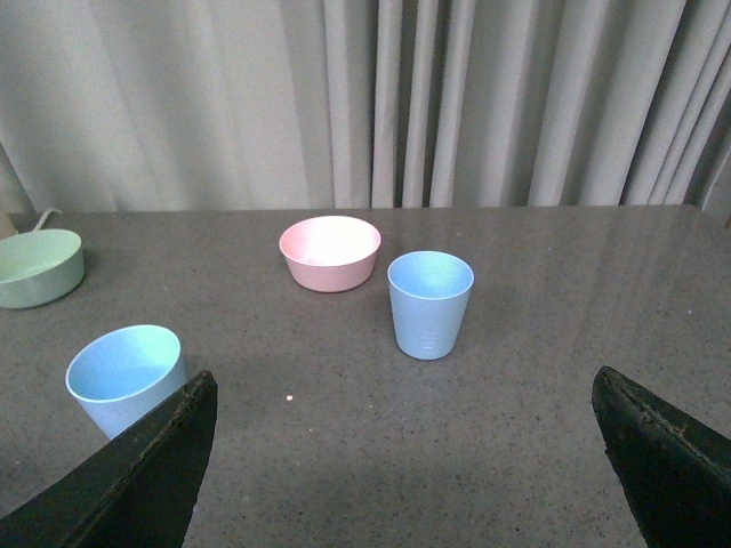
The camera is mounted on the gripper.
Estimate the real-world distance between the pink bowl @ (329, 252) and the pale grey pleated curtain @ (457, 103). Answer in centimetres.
About 26.7 cm.
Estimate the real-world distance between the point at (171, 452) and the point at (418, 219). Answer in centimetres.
About 62.9 cm.
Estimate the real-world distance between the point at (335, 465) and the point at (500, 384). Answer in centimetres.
About 16.4 cm.
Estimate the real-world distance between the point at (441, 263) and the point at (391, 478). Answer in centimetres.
About 20.2 cm.
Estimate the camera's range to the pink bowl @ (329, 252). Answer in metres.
About 0.594 m.
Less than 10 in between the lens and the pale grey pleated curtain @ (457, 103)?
nope
